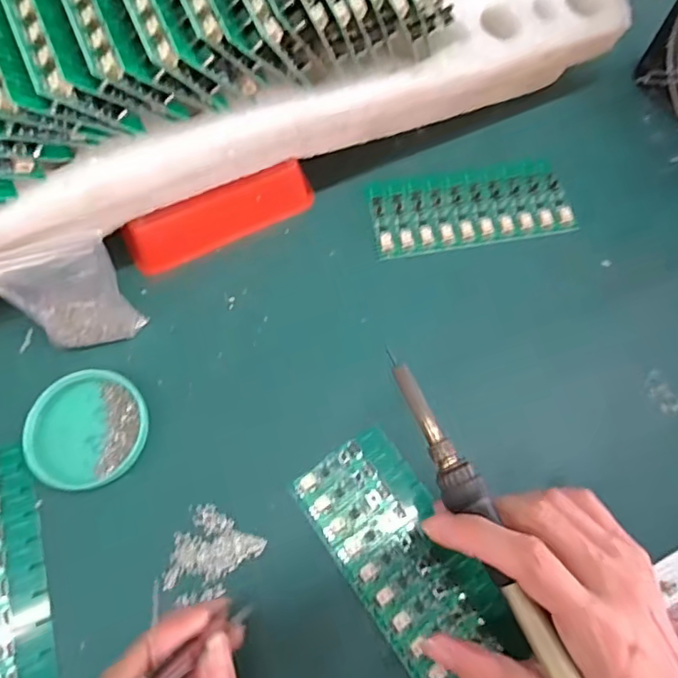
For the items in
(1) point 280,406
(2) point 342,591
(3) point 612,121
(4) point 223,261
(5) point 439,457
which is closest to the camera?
(5) point 439,457

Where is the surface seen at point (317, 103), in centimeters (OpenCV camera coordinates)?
(-1.2, -13.5, 30.9)

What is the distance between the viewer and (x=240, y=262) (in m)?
0.376

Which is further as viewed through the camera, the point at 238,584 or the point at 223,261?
the point at 223,261

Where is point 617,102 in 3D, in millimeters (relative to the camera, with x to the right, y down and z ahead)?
(214, -182, 419)

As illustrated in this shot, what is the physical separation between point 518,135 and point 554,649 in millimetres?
334

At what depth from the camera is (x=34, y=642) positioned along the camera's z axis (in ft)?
0.956

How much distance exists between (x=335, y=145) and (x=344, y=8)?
102mm

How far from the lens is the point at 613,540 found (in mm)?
270

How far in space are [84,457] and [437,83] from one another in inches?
12.12

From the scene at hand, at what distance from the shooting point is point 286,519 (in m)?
0.317

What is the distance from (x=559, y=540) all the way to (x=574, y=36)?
0.317 metres

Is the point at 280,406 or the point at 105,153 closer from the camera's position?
the point at 105,153

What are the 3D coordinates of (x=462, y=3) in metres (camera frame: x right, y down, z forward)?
(0.079, -0.217, 0.348)

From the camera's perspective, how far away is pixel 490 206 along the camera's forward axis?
38.7 cm

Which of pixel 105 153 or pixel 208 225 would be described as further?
pixel 208 225

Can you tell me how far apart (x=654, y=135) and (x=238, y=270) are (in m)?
0.327

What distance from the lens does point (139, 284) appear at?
0.368 metres

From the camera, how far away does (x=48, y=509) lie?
0.316 m

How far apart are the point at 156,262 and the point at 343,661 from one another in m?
0.255

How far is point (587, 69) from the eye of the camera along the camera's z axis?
0.420 m

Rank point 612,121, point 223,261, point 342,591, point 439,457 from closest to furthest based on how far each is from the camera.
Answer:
point 439,457 → point 342,591 → point 223,261 → point 612,121

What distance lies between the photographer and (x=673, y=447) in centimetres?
34.8
